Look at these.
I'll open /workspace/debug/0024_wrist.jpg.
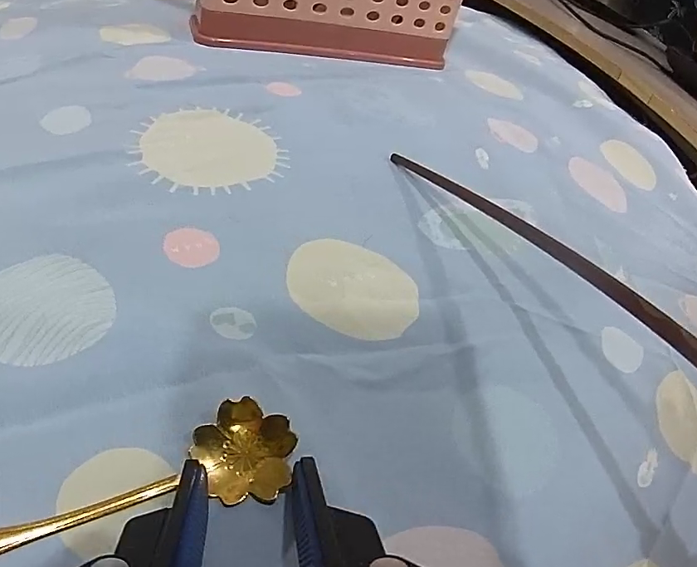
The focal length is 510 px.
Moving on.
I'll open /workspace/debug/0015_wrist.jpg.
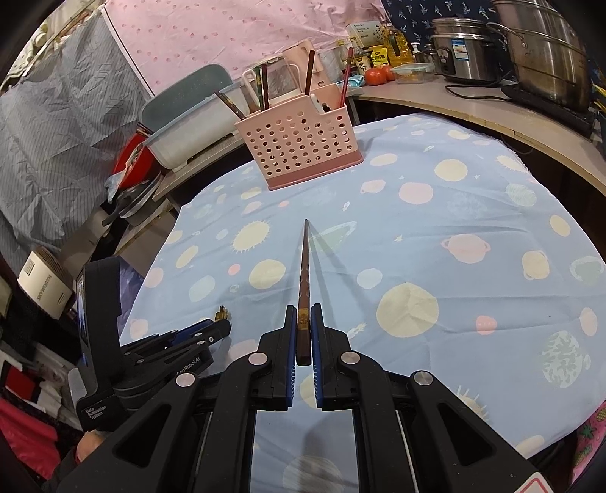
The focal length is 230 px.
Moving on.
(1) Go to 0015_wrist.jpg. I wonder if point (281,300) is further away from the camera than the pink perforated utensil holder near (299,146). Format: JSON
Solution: {"estimate": false}
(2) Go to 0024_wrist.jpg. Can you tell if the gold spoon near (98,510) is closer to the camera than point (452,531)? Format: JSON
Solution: {"estimate": true}
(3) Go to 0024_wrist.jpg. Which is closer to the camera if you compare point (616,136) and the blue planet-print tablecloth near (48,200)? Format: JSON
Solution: {"estimate": "blue planet-print tablecloth near (48,200)"}
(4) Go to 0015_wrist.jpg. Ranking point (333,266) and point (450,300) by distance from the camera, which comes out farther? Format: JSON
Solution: {"estimate": "point (333,266)"}
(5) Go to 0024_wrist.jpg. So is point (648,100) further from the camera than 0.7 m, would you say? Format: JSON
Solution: {"estimate": false}
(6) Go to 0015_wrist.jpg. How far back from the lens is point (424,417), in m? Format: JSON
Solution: {"estimate_m": 0.046}
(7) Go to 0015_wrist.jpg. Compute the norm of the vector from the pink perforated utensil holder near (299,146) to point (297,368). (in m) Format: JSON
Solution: {"estimate_m": 0.334}
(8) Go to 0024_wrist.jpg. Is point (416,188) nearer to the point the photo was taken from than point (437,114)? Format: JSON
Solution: {"estimate": true}
